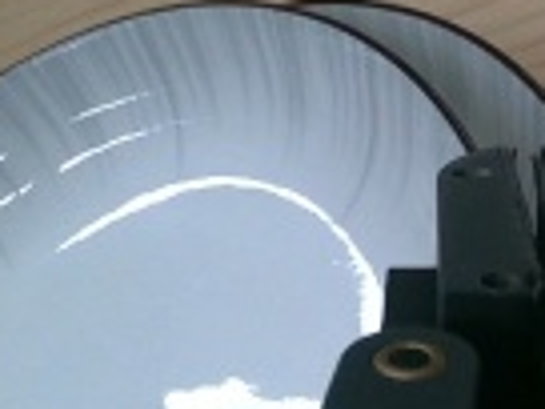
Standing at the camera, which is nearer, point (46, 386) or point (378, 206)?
point (378, 206)

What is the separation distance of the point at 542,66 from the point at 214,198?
0.074m

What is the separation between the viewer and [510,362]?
74 mm

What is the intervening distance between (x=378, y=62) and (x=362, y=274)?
0.127 ft

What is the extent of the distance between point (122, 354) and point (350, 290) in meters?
0.052

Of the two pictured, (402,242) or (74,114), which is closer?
(402,242)

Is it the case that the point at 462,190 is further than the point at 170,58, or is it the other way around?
the point at 170,58

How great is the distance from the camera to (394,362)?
2.76 inches

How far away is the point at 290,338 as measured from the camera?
0.541ft

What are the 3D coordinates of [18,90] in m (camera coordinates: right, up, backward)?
(-0.052, 0.024, -0.198)

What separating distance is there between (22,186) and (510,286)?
5.92 inches

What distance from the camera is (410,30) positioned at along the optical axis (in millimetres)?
170

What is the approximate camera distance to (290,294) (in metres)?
0.168

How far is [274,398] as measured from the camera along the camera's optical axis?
0.161 metres

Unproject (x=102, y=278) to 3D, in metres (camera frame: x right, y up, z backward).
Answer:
(-0.034, -0.015, -0.195)

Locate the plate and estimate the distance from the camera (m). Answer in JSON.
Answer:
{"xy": [102, 214], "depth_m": 0.200}

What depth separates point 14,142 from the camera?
20.2 centimetres

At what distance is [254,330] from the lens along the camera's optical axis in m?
0.170
